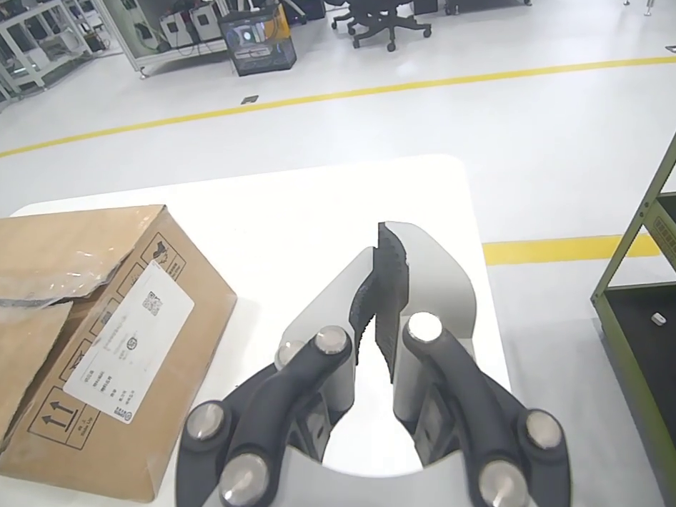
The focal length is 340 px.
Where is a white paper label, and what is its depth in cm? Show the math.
Pixel: (116, 371)
Edge pixels: (94, 407), (178, 284)
Apparent size = √((178 - 94)² + (407 - 284)²) = 149 px
Real size ≈ 12.6 cm
Depth = focal length × real size / apparent size = 340 × 12.6 / 149 = 28.8 cm
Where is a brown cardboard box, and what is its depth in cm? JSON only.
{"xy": [27, 292], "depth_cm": 28.0}
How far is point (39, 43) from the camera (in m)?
3.595
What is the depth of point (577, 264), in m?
1.087
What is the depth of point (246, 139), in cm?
202.7
